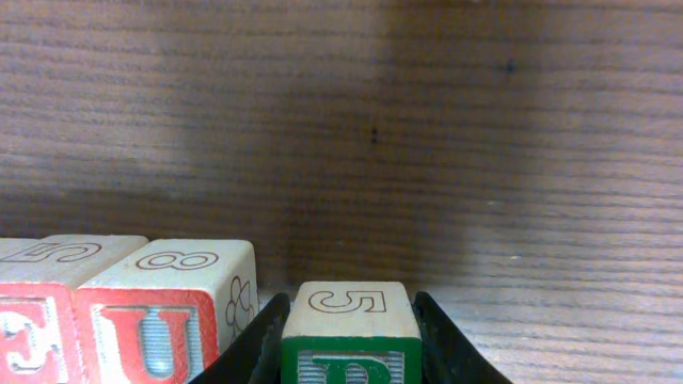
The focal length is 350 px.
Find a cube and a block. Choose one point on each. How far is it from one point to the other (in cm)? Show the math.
Cube: at (48, 265), depth ≈ 8.0 cm
Block: at (352, 341), depth ≈ 7.0 cm
Gap across the image ≈ 7.2 cm
Depth gap = 8.0 - 7.0 = 1.0 cm
Straight-line distance = √(gap across the image² + depth gap²) = √(7.2² + 1.0²) = 7.3 cm
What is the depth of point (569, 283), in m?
0.100
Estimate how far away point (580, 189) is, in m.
0.095
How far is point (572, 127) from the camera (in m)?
0.091
